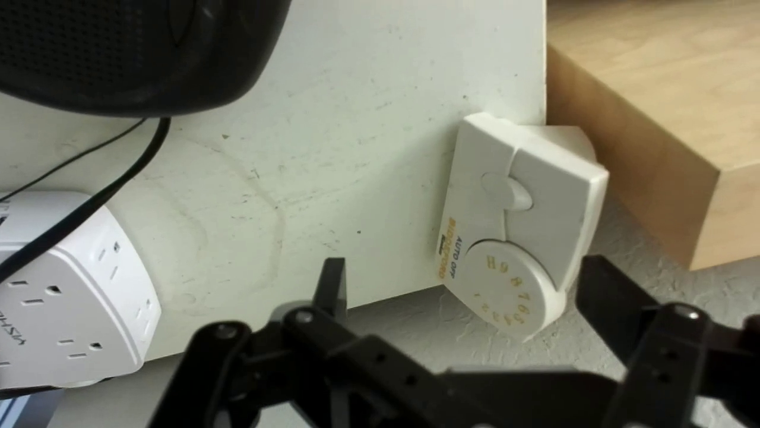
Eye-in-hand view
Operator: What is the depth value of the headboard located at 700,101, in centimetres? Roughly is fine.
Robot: 18 centimetres
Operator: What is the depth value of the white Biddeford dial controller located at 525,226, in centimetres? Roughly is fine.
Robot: 20 centimetres
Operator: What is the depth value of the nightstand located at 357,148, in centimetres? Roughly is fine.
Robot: 22 centimetres
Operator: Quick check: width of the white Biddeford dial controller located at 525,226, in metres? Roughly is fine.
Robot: 0.08 metres
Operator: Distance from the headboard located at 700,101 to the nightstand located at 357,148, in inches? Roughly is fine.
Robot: 6 inches
